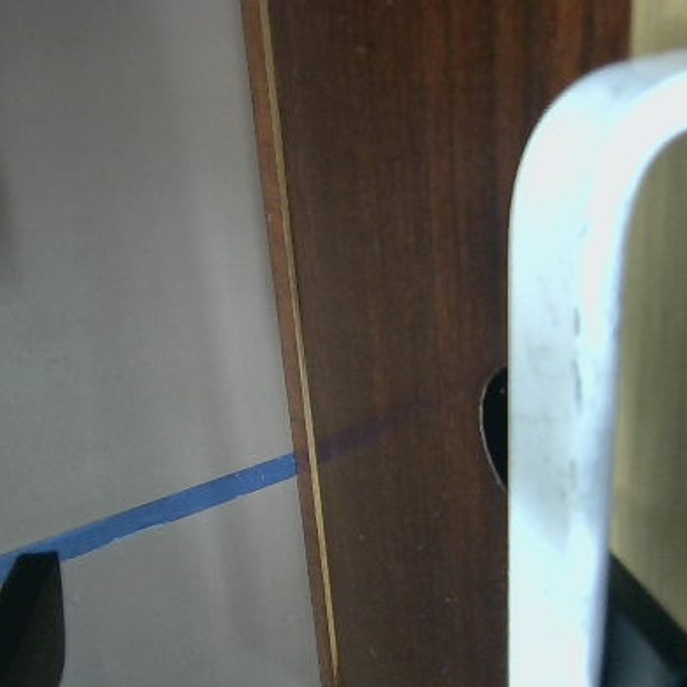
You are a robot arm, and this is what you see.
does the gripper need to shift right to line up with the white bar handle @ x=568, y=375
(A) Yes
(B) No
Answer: (A) Yes
